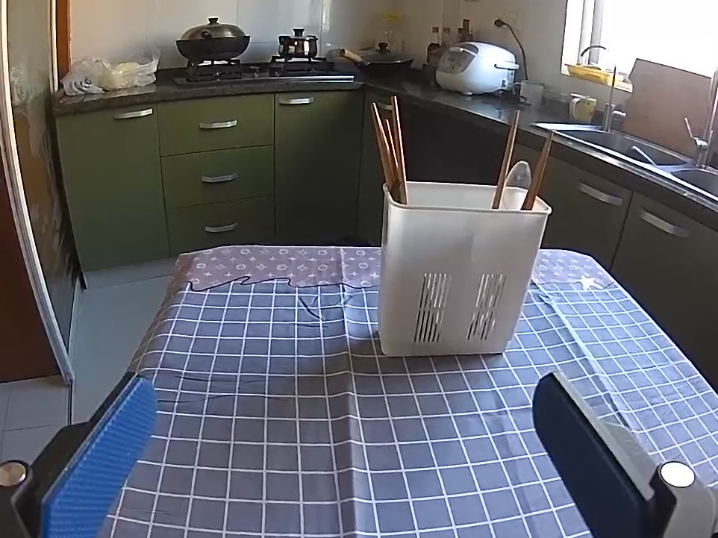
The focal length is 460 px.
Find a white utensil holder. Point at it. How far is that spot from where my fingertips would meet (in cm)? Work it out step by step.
Where the fingertips would meet: pixel (341, 370), depth: about 13.1 cm
White utensil holder: pixel (457, 262), depth: about 38.5 cm
Ahead = object depth - fingertip depth = 38.5 - 13.1 = 25.4 cm
Right of the fingertips: about 9.8 cm
Down from the fingertips: about -2.5 cm
Total distance = sqrt(ahead^2 + right^2 + down^2) = sqrt(25.4^2 + 9.8^2 + (-2.5)^2) = 27.3 cm
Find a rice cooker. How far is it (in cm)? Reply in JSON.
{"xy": [473, 66], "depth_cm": 161.4}
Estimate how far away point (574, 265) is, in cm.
62.5
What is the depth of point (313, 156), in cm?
194.2
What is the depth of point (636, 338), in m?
0.460
